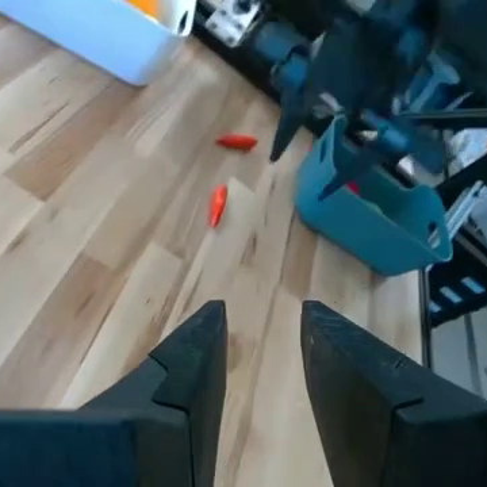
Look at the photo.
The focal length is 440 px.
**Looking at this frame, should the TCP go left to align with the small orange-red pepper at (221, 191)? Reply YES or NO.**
YES

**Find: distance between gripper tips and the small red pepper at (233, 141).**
About 17.2 inches

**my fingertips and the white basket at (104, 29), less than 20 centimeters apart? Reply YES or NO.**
NO

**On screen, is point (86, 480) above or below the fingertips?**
Below

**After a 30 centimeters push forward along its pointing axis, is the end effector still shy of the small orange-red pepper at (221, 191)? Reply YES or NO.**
YES

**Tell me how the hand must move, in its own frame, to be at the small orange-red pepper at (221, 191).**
Left by 0.8 inches, down by 1.9 inches and forward by 14.4 inches

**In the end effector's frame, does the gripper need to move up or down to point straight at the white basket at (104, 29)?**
Up

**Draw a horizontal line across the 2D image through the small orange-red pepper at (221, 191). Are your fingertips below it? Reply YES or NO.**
YES

